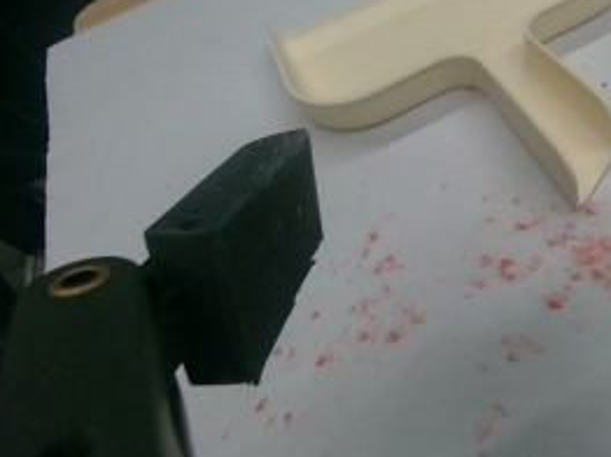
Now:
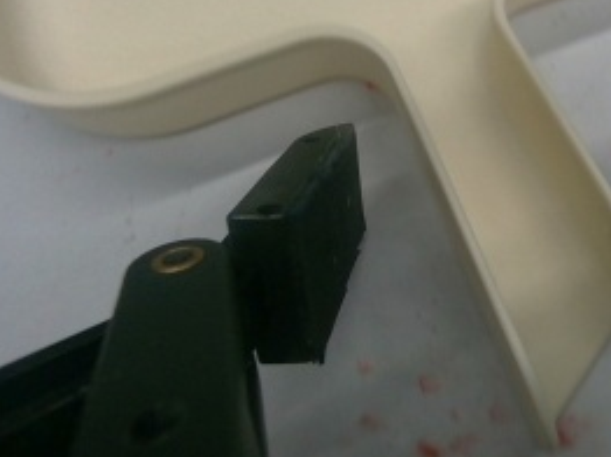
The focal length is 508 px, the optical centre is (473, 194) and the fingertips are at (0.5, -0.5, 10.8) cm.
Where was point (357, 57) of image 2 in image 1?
[467, 69]
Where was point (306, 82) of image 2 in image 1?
[440, 91]
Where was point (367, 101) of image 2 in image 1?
[469, 97]
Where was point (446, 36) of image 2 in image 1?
[509, 51]
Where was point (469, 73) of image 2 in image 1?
[521, 68]
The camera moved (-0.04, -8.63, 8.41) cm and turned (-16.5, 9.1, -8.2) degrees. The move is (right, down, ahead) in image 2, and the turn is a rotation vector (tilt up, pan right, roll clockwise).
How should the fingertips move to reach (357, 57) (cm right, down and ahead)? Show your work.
In image 1: (467, 69)
Lens distortion: small
Without the rotation = (467, 69) rotated by (16.5, -9.1, 8.2) degrees = (411, -112)
Disparity in y = -112 - 57 = -169 px
Pixels from centre = -112 - 194 = -306 px
Depth = (focal length · move down - pixels from centre · move ahead) / disparity = (508 · (-8.63) - (-306) · 8.41) / (-169) = (-4384.04 - (-2573.46)) / (-169) = -1810.58 / (-169) = 10.7 cm
Right of the camera = (x - centre x) · depth / focal length = (357 - 473) · 10.7 / 508 = -2.4 cm
Down from the camera = (y - centre y) · depth / focal length = (57 - 194) · 10.7 / 508 = -2.9 cm
Offset = (right, down, depth) - fingertips = (-2.4, -2.9, 10.7) - (0.5, -0.5, 10.8) = (-2.9, -2.4, -0.1) cm
Would the fingertips close on that exact spot? no
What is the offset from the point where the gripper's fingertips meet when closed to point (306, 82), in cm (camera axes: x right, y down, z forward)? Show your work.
In image 1: (440, 91)
Lens distortion: small
Without the rotation = (440, 91) rotated by (16.5, -9.1, 8.2) degrees = (377, -91)
Disparity in y = -91 - 82 = -173 px
Pixels from centre = -91 - 194 = -285 px
Depth = (focal length · move down - pixels from centre · move ahead) / disparity = (508 · (-8.63) - (-285) · 8.41) / (-173) = (-4384.04 - (-2396.85)) / (-173) = -1987.19 / (-173) = 11.5 cm
Right of the camera = (x - centre x) · depth / focal length = (306 - 473) · 11.5 / 508 = -3.8 cm
Down from the camera = (y - centre y) · depth / focal length = (82 - 194) · 11.5 / 508 = -2.5 cm
Offset = (right, down, depth) - fingertips = (-3.8, -2.5, 11.5) - (0.5, -0.5, 10.8) = (-4.3, -2.0, 0.7) cm
Would the fingertips close on that exact spot? maybe
